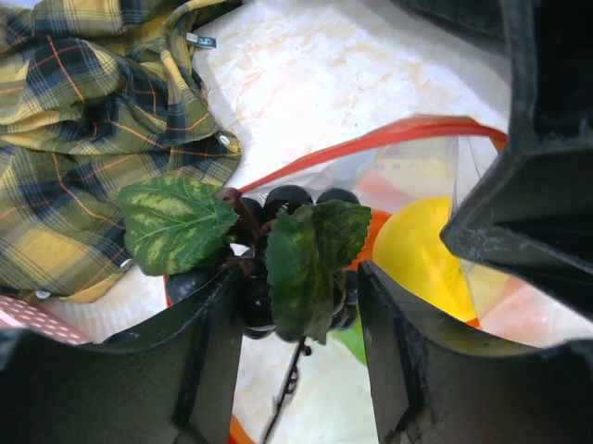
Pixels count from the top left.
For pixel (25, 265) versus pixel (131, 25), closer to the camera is pixel (25, 265).
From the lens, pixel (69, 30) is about 40 centimeters away.
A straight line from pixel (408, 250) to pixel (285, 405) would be 18 centimeters long.
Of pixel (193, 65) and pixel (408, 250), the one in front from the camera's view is pixel (408, 250).
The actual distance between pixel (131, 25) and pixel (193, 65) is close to 8 centimeters.
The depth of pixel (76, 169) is 38 centimeters.
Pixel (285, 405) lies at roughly 30 centimeters from the camera.
